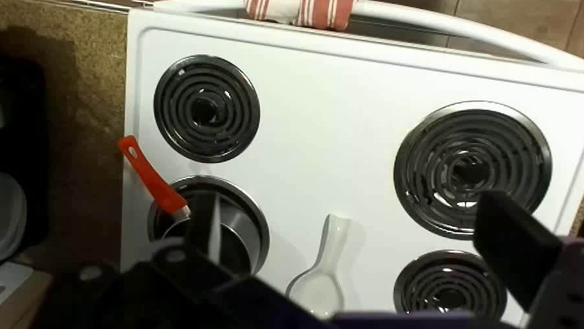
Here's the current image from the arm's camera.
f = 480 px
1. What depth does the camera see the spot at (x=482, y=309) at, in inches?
Roughly 33.8 in.
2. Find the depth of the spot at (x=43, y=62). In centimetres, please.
Roughly 83.0 cm.
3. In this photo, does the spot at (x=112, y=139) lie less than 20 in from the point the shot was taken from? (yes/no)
No.
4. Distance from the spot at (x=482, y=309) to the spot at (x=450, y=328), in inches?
Roughly 33.3 in.
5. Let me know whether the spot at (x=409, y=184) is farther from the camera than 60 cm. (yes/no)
Yes.
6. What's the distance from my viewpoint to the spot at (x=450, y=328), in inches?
Roughly 3.9 in.
